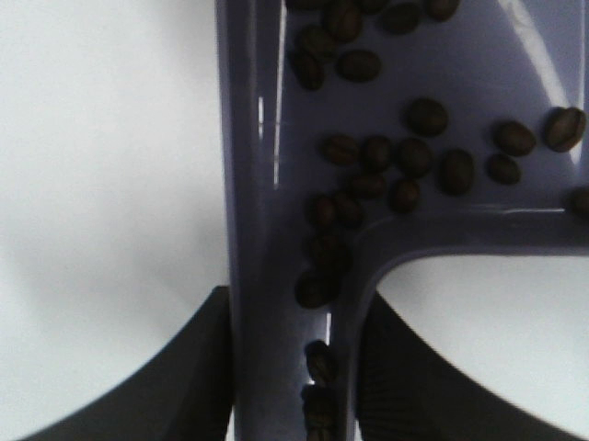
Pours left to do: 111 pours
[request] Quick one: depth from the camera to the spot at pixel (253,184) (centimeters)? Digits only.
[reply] 13.1
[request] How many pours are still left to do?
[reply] 111 pours
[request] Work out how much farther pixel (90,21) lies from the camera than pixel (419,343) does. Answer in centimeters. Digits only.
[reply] 2.3
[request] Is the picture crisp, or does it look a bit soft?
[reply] It looks a bit soft and slightly blurry.
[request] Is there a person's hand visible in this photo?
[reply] No, there is no person's hand in view.
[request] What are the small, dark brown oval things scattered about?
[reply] They look like roasted coffee beans.
